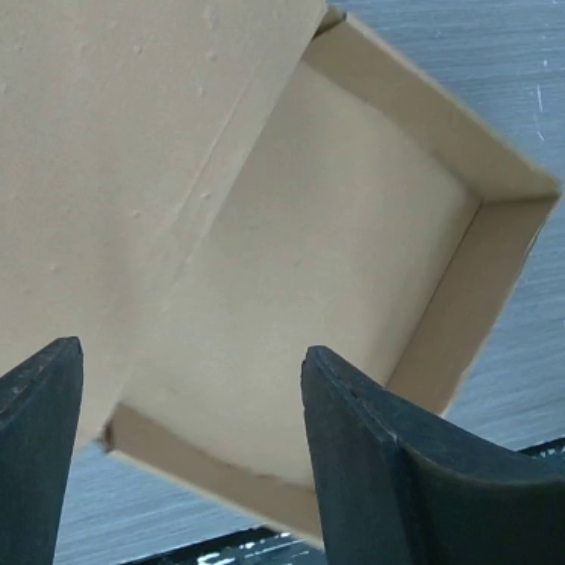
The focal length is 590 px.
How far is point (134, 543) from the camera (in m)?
0.375
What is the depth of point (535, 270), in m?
0.441
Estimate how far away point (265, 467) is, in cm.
39.5
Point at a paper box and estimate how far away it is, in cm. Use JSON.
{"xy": [377, 226], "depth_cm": 39.4}
